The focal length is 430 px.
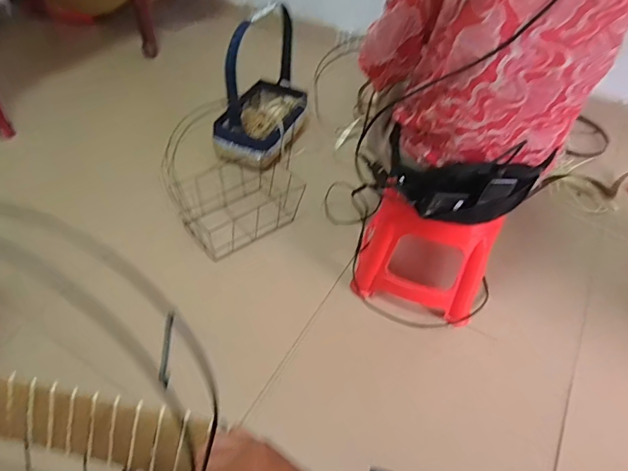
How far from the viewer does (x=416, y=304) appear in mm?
1196

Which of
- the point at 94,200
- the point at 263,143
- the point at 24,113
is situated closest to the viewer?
the point at 263,143

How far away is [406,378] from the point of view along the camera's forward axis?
106.2 cm

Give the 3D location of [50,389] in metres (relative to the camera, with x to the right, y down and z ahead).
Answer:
(-0.287, 0.168, 0.439)

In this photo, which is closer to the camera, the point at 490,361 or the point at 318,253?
the point at 490,361

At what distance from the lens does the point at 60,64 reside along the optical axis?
204.0 centimetres

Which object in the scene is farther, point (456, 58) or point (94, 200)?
point (94, 200)

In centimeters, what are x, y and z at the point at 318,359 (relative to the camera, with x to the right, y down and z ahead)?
(0.6, 29.2, 100.2)

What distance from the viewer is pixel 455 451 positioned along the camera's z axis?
3.177ft

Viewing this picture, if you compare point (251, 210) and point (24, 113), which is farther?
point (24, 113)

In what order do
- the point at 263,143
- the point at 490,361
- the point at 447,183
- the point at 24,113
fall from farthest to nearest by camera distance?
1. the point at 24,113
2. the point at 263,143
3. the point at 490,361
4. the point at 447,183

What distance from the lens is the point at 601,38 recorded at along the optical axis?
0.71 metres

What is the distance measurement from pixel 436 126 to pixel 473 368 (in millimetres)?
618

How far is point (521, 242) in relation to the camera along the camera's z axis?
54.04 inches

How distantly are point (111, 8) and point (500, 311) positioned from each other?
7.519 feet

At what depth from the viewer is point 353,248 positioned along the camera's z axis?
130.6cm

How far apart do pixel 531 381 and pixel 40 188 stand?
2168mm

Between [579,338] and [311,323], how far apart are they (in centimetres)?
70.5

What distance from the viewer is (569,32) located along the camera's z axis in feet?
2.27

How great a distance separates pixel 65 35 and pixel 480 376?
235.5cm

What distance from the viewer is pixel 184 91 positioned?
7.604ft

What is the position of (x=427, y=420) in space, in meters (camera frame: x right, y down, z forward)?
(0.257, 0.428, 1.009)

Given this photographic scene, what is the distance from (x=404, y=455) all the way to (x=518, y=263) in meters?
0.67
